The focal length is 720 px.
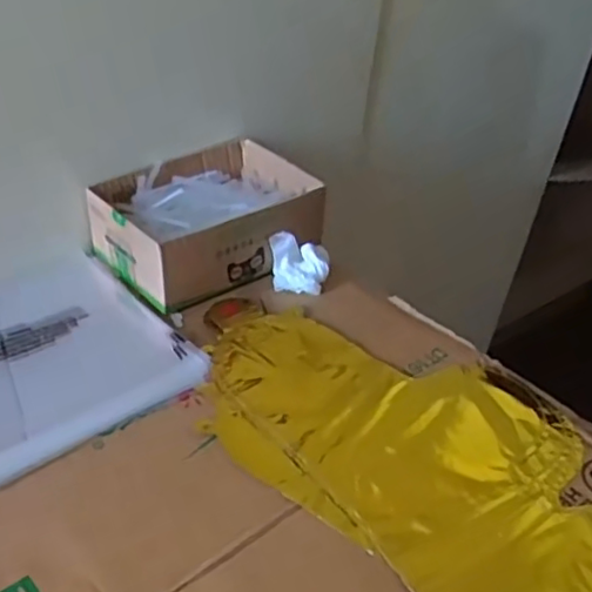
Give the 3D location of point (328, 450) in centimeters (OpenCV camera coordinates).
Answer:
(2.3, 11.0, 50.5)

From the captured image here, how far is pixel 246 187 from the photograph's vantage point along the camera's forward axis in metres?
0.73

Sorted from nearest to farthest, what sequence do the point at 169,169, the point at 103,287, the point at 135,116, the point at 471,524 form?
the point at 471,524 → the point at 103,287 → the point at 169,169 → the point at 135,116

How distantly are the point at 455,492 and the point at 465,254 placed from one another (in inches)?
42.52

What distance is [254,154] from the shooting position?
29.65 inches

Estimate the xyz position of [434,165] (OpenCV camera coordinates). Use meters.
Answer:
(0.272, -0.256, 1.504)

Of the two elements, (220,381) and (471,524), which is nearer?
(471,524)

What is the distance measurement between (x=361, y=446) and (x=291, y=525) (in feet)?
0.28

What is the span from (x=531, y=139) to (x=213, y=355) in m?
0.95

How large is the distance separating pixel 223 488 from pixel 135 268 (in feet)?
0.77

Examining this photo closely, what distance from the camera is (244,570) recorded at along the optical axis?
0.43 metres

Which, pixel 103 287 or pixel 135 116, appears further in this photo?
pixel 135 116

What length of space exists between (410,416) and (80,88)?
0.49 meters

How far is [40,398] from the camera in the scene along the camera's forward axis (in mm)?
526

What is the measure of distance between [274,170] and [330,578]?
1.411ft

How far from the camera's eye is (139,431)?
509 millimetres

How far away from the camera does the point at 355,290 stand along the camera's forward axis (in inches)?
26.15

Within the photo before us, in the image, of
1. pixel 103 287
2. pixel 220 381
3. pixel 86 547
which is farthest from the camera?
pixel 103 287

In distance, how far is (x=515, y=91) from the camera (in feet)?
4.32

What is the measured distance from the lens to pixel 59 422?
1.671 ft

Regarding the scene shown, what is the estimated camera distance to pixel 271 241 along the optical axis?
0.66 metres

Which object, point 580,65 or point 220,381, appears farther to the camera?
point 580,65

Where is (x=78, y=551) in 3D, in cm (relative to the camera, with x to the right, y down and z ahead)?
(-13.5, 15.9, 42.5)
